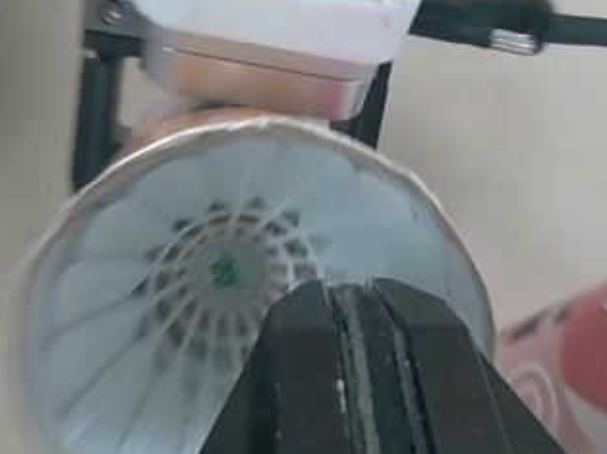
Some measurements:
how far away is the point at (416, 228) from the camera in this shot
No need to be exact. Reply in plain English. The depth of the point at (416, 228) is 12 cm.
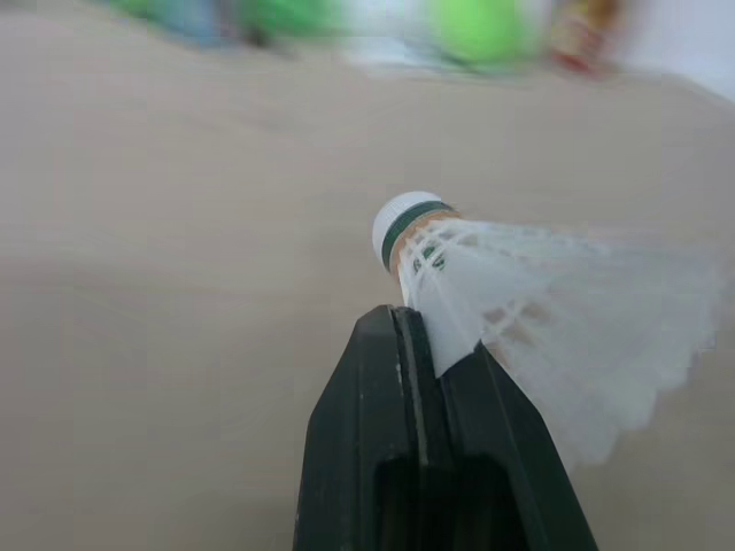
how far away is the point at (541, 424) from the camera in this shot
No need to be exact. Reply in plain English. The depth of the point at (541, 424) is 6 cm.
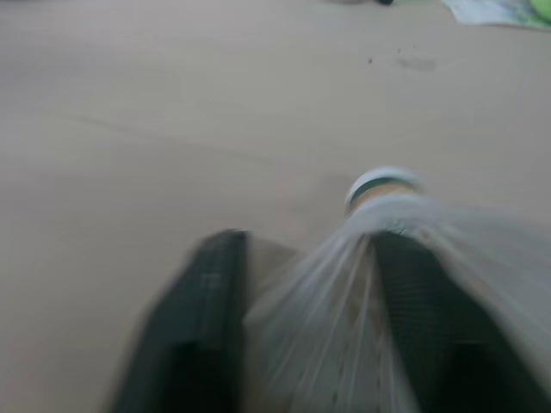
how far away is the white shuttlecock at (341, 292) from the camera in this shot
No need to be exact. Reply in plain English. The depth of the white shuttlecock at (341, 292) is 9 cm.
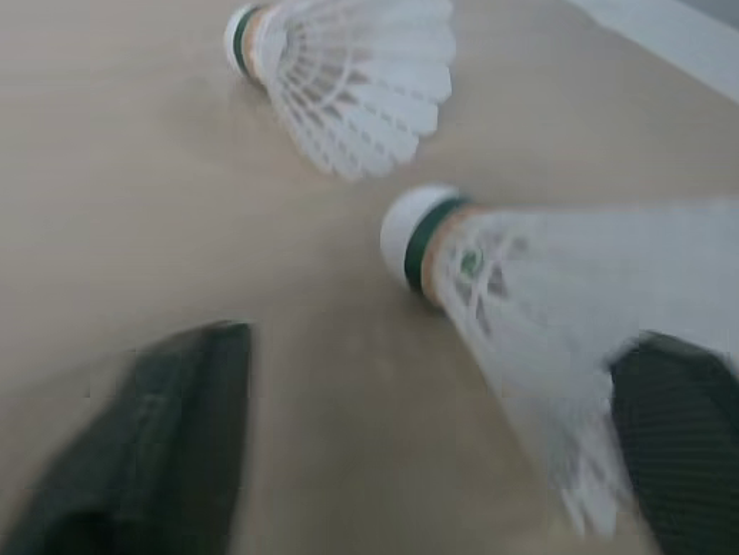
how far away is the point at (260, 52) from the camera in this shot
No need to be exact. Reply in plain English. The depth of the point at (260, 52) is 17 cm.
